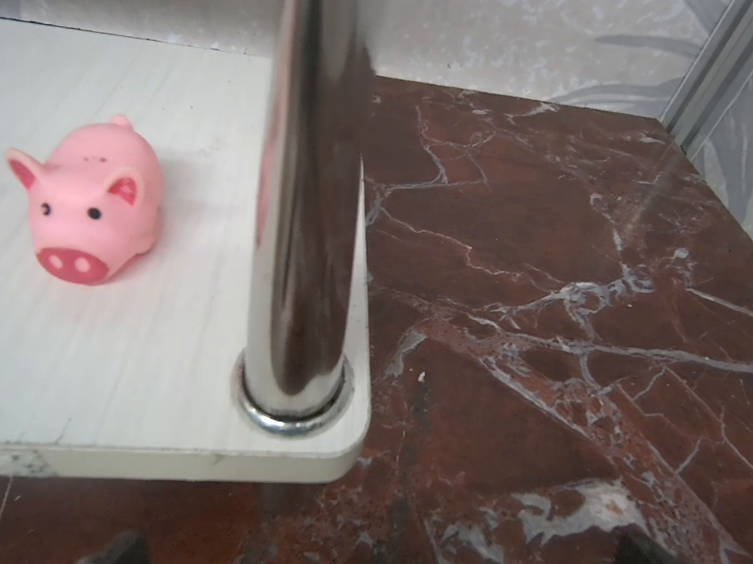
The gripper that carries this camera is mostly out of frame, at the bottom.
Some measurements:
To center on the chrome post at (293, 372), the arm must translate left.
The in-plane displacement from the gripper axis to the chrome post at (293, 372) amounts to 17 mm to the left and 25 mm up.
